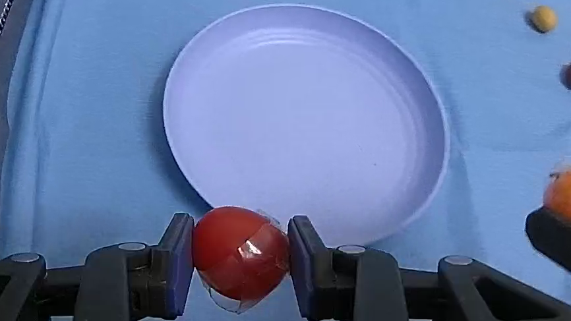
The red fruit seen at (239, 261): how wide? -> 1.1 inches.
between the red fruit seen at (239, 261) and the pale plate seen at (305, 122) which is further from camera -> The pale plate.
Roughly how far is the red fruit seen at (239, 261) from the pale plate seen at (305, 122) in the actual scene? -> 8.7 inches.
